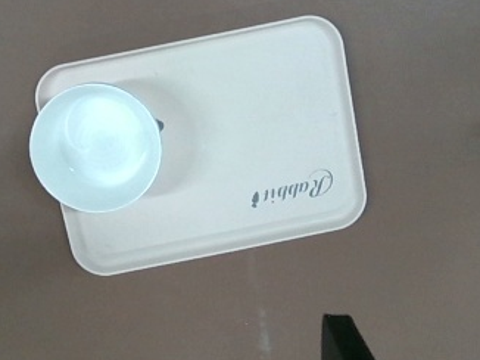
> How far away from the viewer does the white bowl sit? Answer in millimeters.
558
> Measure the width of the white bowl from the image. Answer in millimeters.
120
